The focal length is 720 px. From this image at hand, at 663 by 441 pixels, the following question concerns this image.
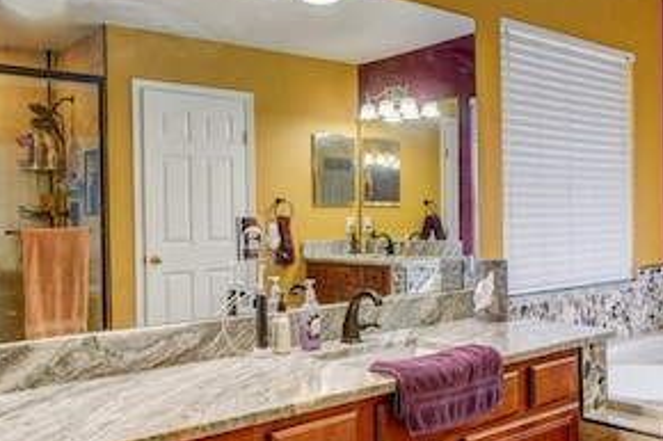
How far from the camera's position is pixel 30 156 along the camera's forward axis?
190 cm

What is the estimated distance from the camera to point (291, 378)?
195 cm

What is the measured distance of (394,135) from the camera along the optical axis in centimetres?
273

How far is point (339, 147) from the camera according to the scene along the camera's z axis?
8.36 feet

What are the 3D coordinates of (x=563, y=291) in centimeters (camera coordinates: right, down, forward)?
(109, 33, 329)

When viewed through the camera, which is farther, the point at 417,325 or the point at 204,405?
the point at 417,325

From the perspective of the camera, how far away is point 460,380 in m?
2.01

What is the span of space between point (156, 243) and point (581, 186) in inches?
85.6

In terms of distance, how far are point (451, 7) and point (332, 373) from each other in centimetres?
162

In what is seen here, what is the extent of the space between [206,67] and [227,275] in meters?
0.64

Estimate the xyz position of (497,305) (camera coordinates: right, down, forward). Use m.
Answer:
(0.67, 0.34, 2.87)

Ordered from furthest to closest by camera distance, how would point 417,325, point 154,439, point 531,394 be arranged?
point 417,325 > point 531,394 > point 154,439

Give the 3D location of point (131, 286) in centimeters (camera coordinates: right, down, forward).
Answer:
(-55, 19, 206)

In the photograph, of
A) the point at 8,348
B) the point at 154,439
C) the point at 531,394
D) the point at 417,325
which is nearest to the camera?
the point at 154,439

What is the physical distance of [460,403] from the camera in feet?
6.58

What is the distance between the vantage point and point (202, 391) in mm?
1819

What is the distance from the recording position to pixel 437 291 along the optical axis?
2.84 metres

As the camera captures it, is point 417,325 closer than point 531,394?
No

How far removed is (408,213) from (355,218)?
273mm

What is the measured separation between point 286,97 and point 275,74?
0.27 ft

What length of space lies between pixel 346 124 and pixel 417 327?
805mm

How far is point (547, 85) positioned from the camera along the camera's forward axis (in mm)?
3273

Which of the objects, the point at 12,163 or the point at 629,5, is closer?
the point at 12,163
